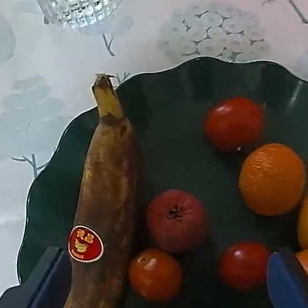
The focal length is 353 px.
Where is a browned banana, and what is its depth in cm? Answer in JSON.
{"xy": [105, 229], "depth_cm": 17.6}
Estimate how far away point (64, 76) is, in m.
0.26
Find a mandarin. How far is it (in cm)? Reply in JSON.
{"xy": [273, 179], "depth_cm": 17.6}
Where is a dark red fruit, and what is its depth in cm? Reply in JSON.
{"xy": [176, 220], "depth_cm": 17.9}
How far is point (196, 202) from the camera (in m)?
0.19
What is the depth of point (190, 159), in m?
0.22
